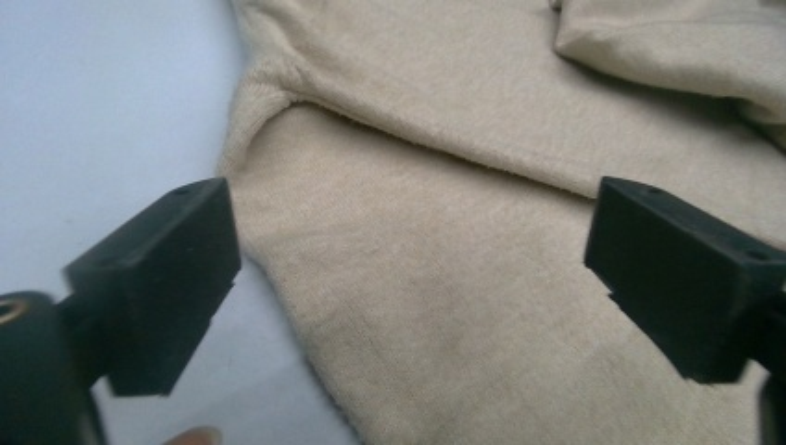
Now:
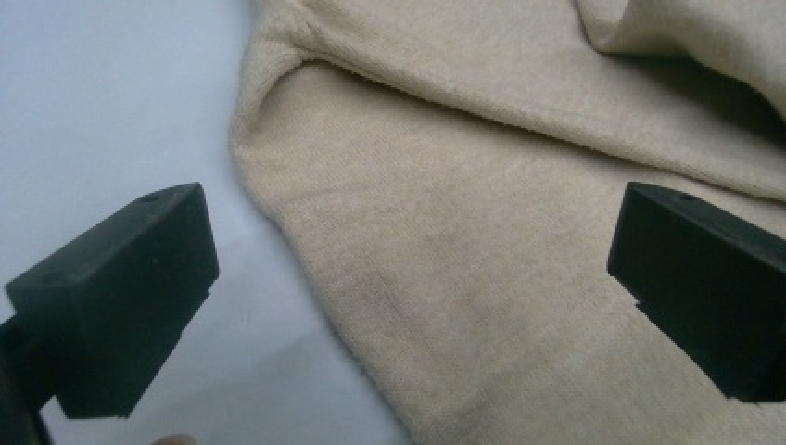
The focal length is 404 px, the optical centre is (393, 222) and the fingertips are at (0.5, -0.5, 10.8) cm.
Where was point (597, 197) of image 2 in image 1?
[578, 240]
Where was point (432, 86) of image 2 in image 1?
[418, 129]
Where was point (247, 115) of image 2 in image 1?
[234, 157]
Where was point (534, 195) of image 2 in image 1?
[517, 238]
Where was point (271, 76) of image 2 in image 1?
[259, 119]
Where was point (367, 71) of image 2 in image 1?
[355, 114]
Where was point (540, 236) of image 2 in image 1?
[522, 279]
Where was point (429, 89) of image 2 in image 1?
[414, 133]
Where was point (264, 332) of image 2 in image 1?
[245, 379]
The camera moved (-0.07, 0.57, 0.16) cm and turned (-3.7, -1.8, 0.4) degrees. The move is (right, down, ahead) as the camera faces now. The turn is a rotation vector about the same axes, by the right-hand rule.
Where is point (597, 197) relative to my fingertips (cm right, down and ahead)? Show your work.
Match in image 1: (578, 240)
Lens distortion: small
Corrected for the turn = (578, 240) rotated by (3.7, 1.8, -0.4) degrees = (593, 213)
Parallax in y = 213 - 197 = 16 px
Pixels from centre = 213 - 222 = -9 px
Depth = (focal length * move down - pixels from centre * move ahead) / parallax = (404 * 0.57 - (-9) * 0.16) / 16 = (230.28 - (-1.44)) / 16 = 231.72 / 16 = 14.5 cm
Right of the camera = (x - centre x) * depth / focal length = (597 - 393) * 14.5 / 404 = 7.3 cm
Down from the camera = (y - centre y) * depth / focal length = (197 - 222) * 14.5 / 404 = -0.9 cm
From the fingertips = (right, down, depth) - fingertips = (7.3, -0.9, 14.5) - (0.5, -0.5, 10.8) = (6.8, -0.4, 3.7) cm
Between the fingers? no
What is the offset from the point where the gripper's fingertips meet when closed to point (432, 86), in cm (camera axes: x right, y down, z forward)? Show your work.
Match in image 1: (418, 129)
Lens distortion: small
Corrected for the turn = (418, 129) rotated by (3.7, 1.8, -0.4) degrees = (431, 101)
Parallax in y = 101 - 86 = 15 px
Pixels from centre = 101 - 222 = -121 px
Depth = (focal length * move down - pixels from centre * move ahead) / parallax = (404 * 0.57 - (-121) * 0.16) / 15 = (230.28 - (-19.36)) / 15 = 249.64 / 15 = 16.6 cm
Right of the camera = (x - centre x) * depth / focal length = (432 - 393) * 16.6 / 404 = 1.6 cm
Down from the camera = (y - centre y) * depth / focal length = (86 - 222) * 16.6 / 404 = -5.6 cm
From the fingertips = (right, down, depth) - fingertips = (1.6, -5.6, 16.6) - (0.5, -0.5, 10.8) = (1.1, -5.1, 5.8) cm
Between the fingers? no
